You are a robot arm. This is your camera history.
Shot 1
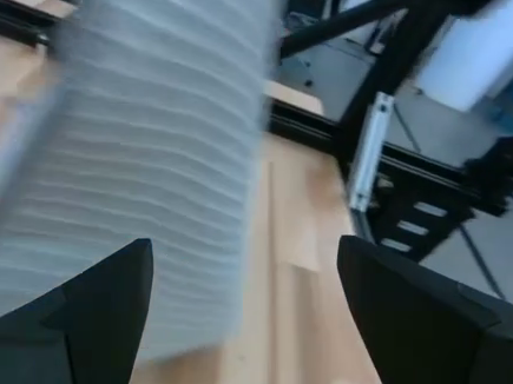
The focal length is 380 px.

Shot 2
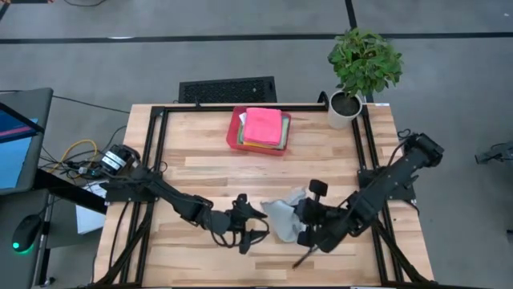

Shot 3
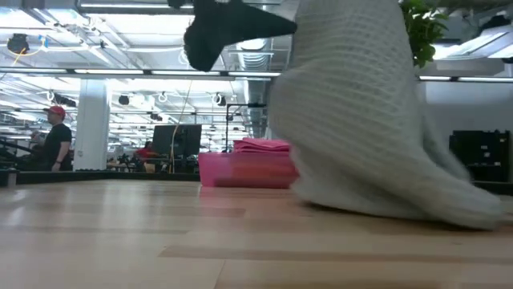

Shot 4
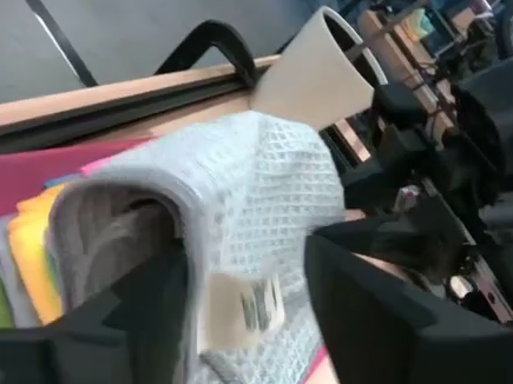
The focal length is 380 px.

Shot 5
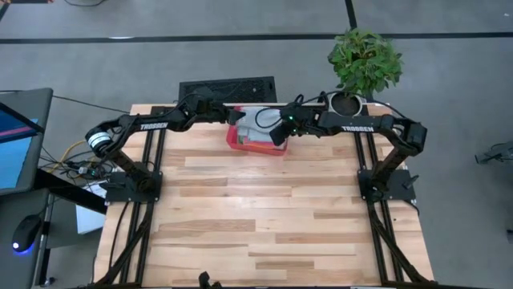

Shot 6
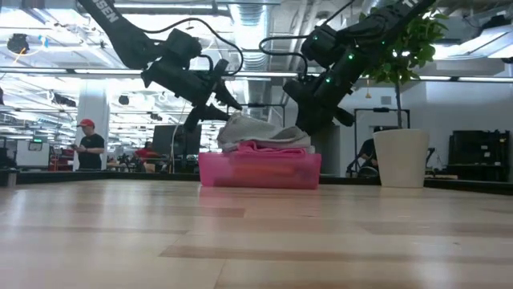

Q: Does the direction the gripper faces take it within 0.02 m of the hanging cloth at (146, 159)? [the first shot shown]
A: No
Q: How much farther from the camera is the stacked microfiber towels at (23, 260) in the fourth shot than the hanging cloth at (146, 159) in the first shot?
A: 0.053 m
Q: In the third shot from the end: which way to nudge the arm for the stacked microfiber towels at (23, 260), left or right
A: Left
